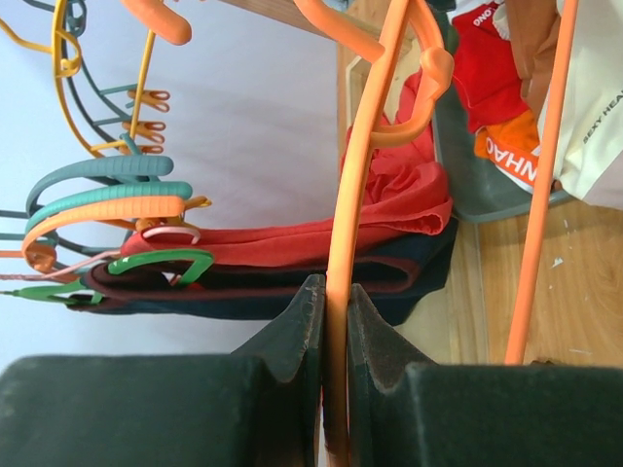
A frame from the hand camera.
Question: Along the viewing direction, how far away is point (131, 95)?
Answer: approx. 63.0cm

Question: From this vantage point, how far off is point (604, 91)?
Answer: approx. 32.5cm

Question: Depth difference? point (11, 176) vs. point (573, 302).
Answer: approx. 28.1cm

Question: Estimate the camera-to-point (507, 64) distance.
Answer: approx. 42.3cm

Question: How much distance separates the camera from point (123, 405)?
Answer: approx. 3.2cm

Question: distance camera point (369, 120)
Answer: approx. 12.6cm

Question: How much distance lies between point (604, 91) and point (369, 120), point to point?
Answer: approx. 30.9cm

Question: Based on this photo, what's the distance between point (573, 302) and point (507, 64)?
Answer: approx. 25.5cm

